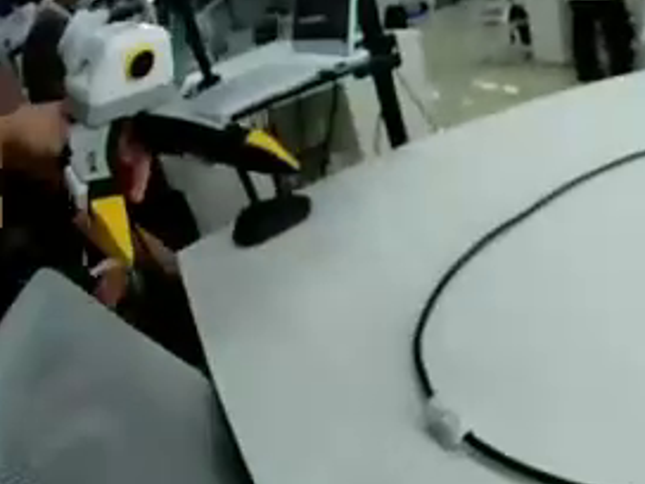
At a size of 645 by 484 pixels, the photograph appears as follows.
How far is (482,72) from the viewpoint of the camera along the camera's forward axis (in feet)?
13.623

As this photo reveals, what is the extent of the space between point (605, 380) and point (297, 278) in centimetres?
29.8

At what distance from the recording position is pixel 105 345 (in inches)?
13.01

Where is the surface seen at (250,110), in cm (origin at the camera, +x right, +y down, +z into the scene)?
(-9.9, -17.0, 63.6)

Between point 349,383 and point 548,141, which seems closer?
point 349,383

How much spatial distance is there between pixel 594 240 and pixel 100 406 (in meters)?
0.406

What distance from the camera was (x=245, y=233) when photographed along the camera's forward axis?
583 millimetres

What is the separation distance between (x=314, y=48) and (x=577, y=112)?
428 millimetres

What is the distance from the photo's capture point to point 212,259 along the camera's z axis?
0.585 metres

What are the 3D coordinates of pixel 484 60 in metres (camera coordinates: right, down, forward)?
(1.444, -1.782, 4.426)

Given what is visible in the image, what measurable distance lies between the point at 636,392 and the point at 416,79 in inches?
82.45

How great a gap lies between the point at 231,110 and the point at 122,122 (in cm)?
29.1

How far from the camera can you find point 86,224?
13.09 inches

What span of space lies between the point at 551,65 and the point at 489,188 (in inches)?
154.87

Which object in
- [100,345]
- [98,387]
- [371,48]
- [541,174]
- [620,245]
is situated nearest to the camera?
[98,387]

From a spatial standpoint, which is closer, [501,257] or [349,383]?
[349,383]

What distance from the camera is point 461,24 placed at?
196.75 inches

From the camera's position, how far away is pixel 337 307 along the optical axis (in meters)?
0.424

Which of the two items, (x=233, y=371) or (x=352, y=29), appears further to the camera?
(x=352, y=29)

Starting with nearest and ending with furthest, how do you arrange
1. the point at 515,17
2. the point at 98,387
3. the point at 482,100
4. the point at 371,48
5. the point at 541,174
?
1. the point at 98,387
2. the point at 541,174
3. the point at 371,48
4. the point at 482,100
5. the point at 515,17

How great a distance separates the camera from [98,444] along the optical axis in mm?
259

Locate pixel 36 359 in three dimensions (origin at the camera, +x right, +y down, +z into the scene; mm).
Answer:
(-180, 61, 268)

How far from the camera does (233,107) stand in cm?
63.9
